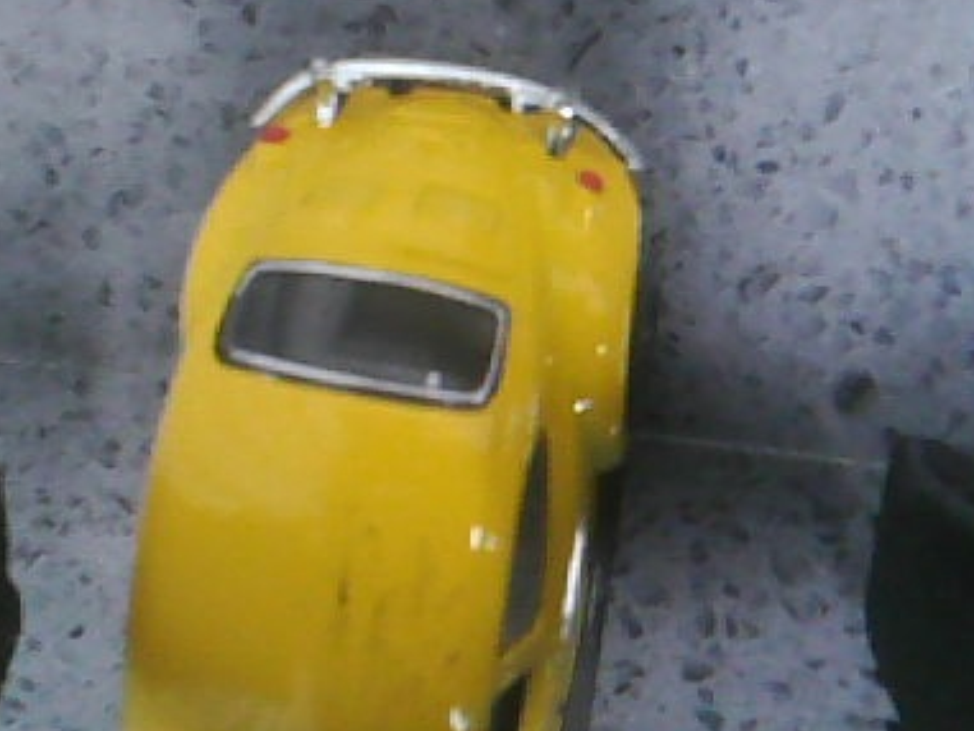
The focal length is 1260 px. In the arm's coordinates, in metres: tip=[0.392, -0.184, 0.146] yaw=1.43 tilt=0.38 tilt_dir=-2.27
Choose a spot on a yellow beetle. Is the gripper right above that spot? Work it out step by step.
Yellow beetle: at (379, 548)
Spot straight below the gripper: (426, 599)
Error right in the picture ≈ 0.000 m
Error up in the picture ≈ 0.011 m
Picture right, in the arm's axes = (cos(yaw), sin(yaw)) = (cos(1.43), sin(1.43)) = (0.140, 0.990)
Picture up, in the arm's axes = (-sin(yaw), cos(yaw)) = (-0.990, 0.140)
Move = error right × picture right + error up × picture up = 0.000 × (0.140, 0.990) + 0.011 × (-0.990, 0.140) = (-0.011, 0.002) m
Goal = tip + move = (0.392, -0.184) + (-0.011, 0.002) = (0.381, -0.182) m
Length of the move = √((-0.011)² + 0.002²) = 0.011 m
Lined up (within 0.02 m)? 0.011 < 0.02, so yes
